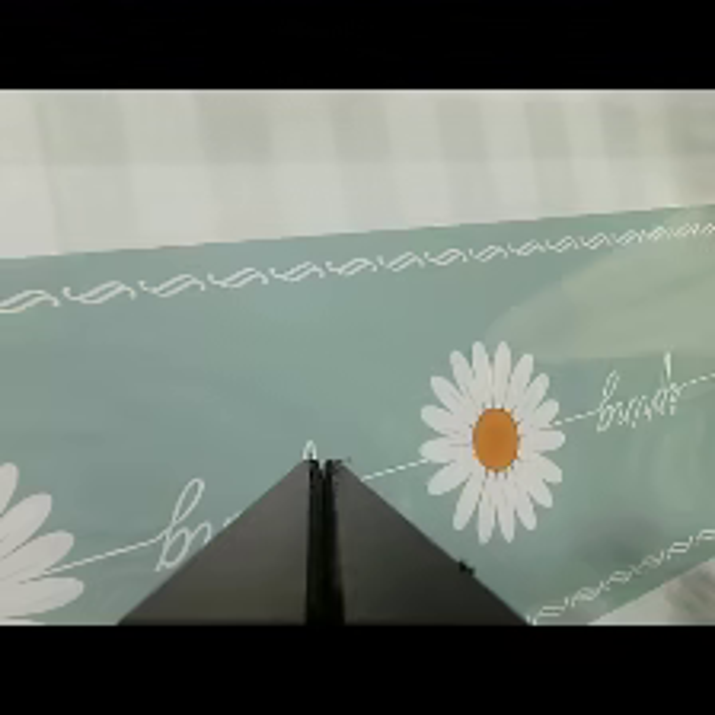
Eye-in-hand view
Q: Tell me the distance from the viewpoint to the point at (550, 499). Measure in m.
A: ~0.485 meters
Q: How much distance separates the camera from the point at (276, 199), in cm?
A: ~39.9 centimeters
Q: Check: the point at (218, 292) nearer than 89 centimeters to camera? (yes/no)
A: yes
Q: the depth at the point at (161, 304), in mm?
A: ~361 millimeters
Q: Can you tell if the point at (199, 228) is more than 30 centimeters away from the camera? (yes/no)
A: yes
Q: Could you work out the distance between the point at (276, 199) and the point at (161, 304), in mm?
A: ~86 millimeters
